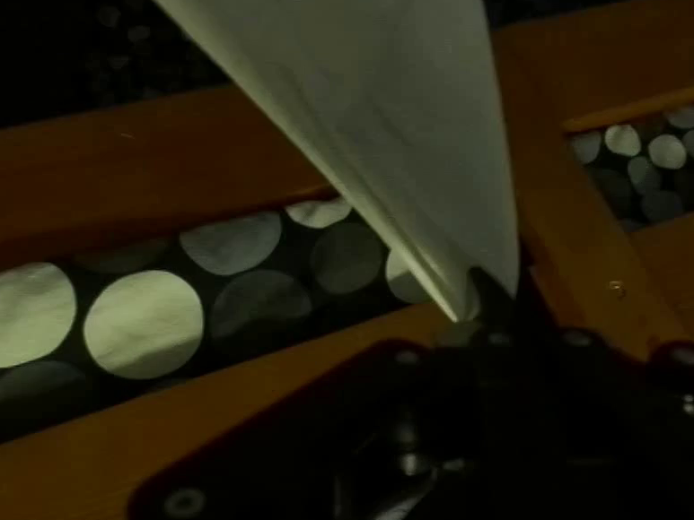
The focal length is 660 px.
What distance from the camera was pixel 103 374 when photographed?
0.32m

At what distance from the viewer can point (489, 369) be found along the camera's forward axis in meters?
0.12

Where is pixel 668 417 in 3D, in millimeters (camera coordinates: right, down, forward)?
(47, 23, 95)

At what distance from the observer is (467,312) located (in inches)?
6.14

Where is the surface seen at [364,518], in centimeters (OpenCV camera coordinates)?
(0.3, 4.4, 11.4)

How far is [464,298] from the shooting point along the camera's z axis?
6.32 inches

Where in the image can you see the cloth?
(382,70)

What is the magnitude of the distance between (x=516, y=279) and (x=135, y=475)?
198mm

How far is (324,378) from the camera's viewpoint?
11.3cm

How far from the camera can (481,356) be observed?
122 millimetres

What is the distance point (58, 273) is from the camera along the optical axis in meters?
0.33

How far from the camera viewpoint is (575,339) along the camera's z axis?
0.13 meters
